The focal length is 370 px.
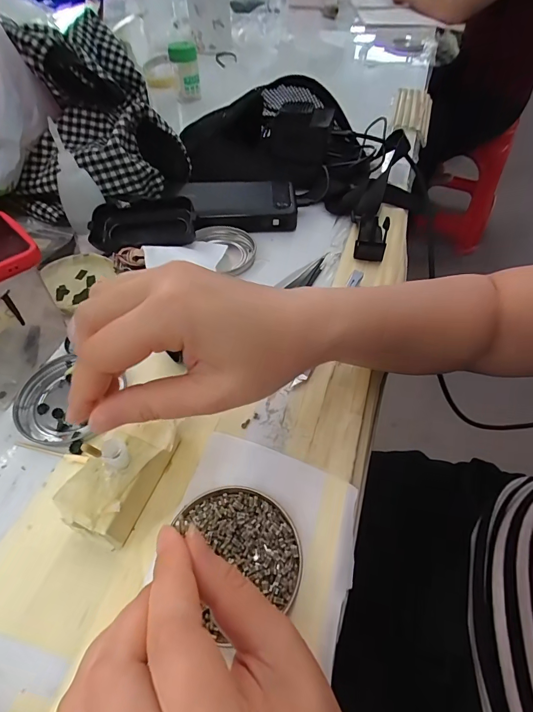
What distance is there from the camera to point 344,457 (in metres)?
0.257

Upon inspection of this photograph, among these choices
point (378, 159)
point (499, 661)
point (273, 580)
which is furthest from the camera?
point (378, 159)

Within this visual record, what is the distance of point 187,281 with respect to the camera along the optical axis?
0.540 feet

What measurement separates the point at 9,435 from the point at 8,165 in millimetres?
280

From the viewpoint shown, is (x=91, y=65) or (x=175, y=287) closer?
(x=175, y=287)

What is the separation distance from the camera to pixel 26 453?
10.29 inches

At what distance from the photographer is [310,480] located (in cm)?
25.0

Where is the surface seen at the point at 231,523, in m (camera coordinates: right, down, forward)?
(-0.021, 0.100, 0.221)

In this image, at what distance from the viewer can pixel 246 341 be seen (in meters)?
0.169

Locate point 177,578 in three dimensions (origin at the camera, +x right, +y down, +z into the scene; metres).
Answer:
(-0.032, 0.080, 0.134)

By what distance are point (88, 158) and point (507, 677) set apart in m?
0.566

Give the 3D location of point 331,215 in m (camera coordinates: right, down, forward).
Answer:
(0.080, -0.172, 0.454)

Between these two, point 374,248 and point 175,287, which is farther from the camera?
point 374,248

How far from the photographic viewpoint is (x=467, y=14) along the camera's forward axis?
1.215 metres

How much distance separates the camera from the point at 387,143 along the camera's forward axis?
0.502 metres

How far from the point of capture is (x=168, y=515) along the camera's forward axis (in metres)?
0.233

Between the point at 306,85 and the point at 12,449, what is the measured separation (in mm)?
551

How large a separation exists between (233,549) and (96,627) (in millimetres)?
82

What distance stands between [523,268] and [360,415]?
176 mm

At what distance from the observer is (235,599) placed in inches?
5.76

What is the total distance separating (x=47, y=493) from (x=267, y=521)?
0.147 metres

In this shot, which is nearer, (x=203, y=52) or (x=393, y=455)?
(x=393, y=455)

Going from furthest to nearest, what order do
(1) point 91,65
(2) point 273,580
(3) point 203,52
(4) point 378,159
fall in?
(3) point 203,52
(4) point 378,159
(1) point 91,65
(2) point 273,580
